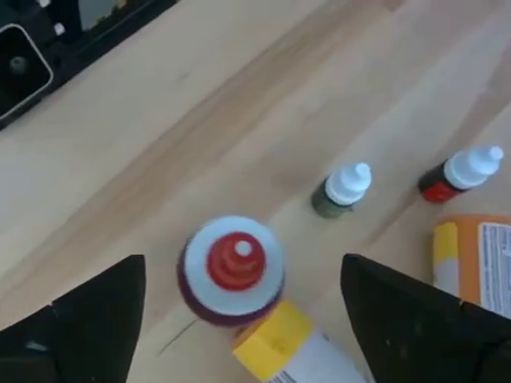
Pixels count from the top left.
Q1. Relative to where the hand is now, is the small white-capped bottle @ (342,190) left or right?
A1. Right.

Q2. Estimate the distance between the camera and the small white-capped bottle @ (342,190). No need to be exact.
A2. Approx. 0.17m.

